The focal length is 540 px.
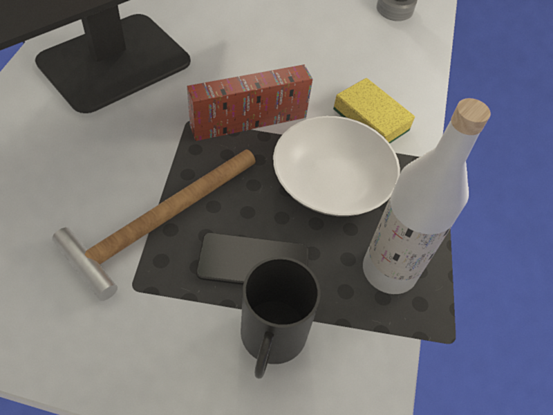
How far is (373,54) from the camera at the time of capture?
3.236 feet

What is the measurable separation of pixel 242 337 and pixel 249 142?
32.3 cm

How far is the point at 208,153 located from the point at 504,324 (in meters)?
1.142

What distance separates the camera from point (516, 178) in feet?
6.178

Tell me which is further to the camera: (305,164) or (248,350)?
(305,164)

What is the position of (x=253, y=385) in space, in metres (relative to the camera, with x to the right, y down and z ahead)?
(-0.027, 0.208, 0.629)

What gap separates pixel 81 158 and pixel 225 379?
0.397 m

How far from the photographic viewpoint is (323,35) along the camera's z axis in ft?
3.304

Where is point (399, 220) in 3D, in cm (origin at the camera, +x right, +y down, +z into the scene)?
(13.6, 1.5, 59.5)

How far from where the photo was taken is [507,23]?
7.872ft

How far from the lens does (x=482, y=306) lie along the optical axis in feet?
5.207

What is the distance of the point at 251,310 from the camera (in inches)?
22.02

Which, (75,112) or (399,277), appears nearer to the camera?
(399,277)

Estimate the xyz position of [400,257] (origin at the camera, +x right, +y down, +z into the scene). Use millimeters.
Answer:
(147, 59, 637)

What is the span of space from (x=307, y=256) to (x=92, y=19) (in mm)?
502

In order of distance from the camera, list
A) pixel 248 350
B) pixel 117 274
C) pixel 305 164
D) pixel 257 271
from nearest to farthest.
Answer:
pixel 257 271
pixel 248 350
pixel 117 274
pixel 305 164

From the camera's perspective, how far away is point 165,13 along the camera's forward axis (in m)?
1.009

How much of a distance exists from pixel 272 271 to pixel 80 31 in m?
0.622

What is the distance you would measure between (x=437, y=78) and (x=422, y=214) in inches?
19.08

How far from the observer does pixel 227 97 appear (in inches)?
30.82

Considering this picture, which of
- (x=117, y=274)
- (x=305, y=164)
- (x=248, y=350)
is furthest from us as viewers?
(x=305, y=164)

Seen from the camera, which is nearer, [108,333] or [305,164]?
[108,333]

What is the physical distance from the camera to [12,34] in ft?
2.494
